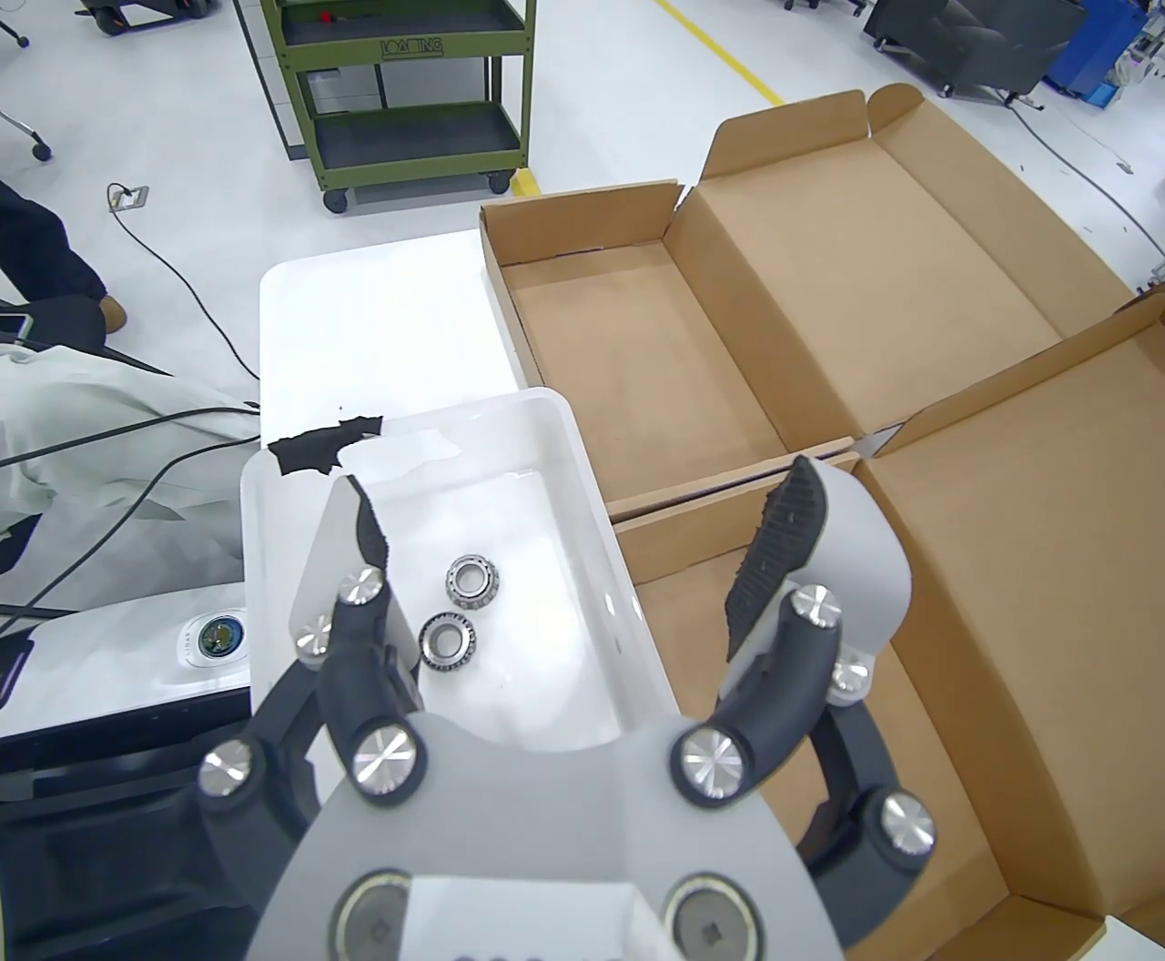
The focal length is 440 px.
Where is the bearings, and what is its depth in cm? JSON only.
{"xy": [474, 578], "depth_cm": 31.1}
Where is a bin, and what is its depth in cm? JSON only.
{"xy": [586, 474], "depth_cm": 25.7}
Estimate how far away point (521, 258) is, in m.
0.445
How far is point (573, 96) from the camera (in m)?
1.648
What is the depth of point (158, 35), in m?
1.790
